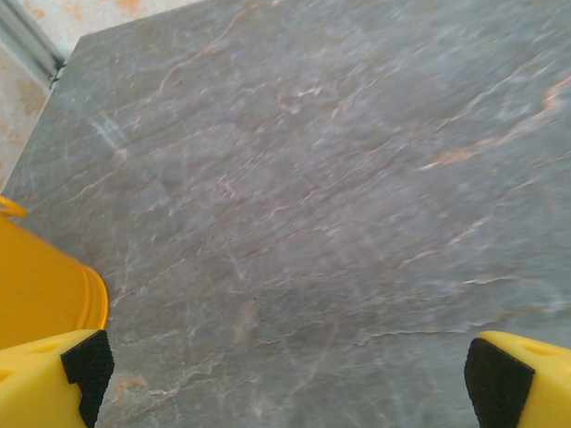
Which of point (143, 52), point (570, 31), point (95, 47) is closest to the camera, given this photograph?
point (570, 31)

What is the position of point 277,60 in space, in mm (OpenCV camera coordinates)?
(-7, -142, 335)

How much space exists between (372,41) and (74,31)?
398mm

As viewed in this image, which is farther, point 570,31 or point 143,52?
point 143,52

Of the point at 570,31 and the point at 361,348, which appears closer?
the point at 361,348

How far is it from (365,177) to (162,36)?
1.057 feet

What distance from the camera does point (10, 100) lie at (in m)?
0.446

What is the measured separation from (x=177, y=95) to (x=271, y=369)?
0.876 feet

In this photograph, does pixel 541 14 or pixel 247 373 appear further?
pixel 541 14

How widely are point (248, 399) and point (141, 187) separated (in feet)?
0.602

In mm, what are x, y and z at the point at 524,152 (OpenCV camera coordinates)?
(146, -37, 220)

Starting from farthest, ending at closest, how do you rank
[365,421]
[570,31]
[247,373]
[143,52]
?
[143,52]
[570,31]
[247,373]
[365,421]

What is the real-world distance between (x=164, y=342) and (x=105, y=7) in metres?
0.437

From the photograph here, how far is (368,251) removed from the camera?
0.211 m

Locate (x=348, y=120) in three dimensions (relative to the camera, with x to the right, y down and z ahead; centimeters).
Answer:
(4.7, -7.0, 27.1)

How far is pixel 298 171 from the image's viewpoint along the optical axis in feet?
0.841

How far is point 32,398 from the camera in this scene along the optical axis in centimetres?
6.9

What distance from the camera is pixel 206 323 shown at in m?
0.212

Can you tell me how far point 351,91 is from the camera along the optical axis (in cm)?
28.7

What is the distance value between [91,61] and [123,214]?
0.263 meters

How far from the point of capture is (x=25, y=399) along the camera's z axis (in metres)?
0.068

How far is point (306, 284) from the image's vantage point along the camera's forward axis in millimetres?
210

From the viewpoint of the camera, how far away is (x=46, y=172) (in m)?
0.333
